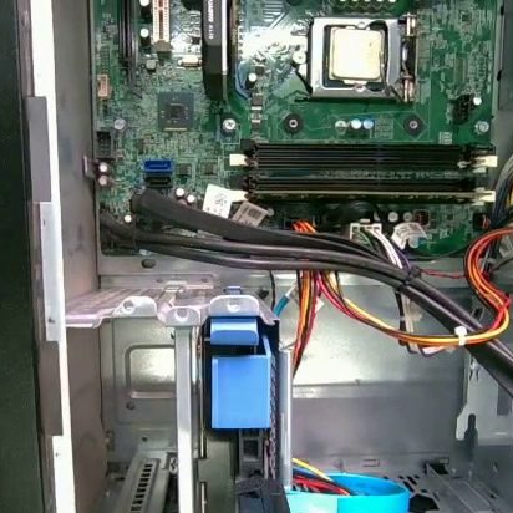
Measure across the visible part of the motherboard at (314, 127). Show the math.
Real size: about 24.1 cm
Edges: (96, 127), (489, 127)
Apparent size = 489 - 96 = 393 px
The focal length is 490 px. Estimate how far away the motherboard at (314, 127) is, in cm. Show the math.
Distance from the camera = focal length * real size / apparent size = 490 * 24.1 / 393 = 30.0 cm
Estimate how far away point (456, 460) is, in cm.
34.5
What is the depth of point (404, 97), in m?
0.298
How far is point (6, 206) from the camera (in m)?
0.147
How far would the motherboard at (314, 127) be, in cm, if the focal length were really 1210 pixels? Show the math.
Distance from the camera = focal length * real size / apparent size = 1210 * 24.1 / 393 = 74.2 cm
